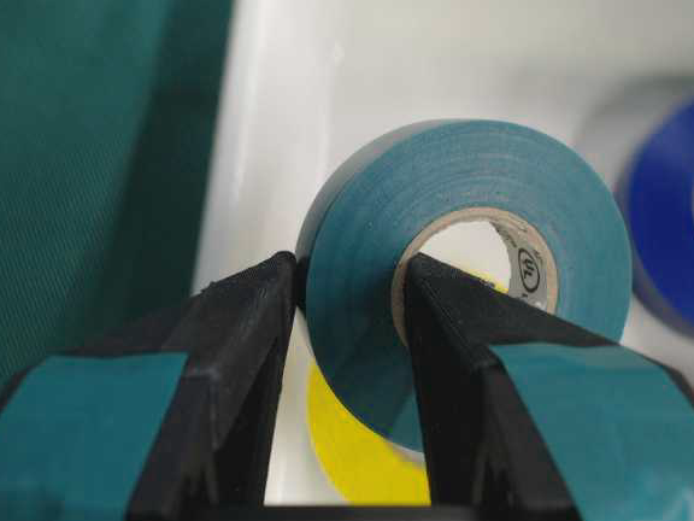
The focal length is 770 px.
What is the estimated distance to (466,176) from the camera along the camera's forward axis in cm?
13.9

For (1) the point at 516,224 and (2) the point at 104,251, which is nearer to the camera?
(1) the point at 516,224

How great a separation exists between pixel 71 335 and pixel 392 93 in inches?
5.06

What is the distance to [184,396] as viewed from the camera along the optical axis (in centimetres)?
8.8

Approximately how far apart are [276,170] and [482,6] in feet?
0.273

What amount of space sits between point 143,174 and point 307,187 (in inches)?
2.14

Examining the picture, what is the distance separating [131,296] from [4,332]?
0.042 m

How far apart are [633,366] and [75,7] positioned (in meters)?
0.232

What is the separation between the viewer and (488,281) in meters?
0.224

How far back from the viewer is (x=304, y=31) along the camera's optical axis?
23.6 cm

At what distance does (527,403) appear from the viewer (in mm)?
81

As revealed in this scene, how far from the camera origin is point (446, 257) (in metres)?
0.236

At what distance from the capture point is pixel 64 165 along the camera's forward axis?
0.248 m

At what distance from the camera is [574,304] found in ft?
0.479

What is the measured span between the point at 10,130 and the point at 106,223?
4.6cm

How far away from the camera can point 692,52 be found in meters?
0.244

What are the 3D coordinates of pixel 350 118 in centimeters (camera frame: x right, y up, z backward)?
(0.1, 4.6, -24.8)

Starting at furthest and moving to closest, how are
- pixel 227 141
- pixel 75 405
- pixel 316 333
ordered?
pixel 227 141, pixel 316 333, pixel 75 405

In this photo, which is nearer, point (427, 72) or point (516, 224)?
point (516, 224)

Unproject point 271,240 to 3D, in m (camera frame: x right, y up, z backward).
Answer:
(-0.022, 0.006, -0.227)

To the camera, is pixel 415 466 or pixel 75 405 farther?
pixel 415 466

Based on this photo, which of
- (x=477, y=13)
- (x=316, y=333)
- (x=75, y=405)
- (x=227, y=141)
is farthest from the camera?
(x=477, y=13)

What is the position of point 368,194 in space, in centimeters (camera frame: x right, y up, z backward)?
(0.4, 1.2, -13.8)
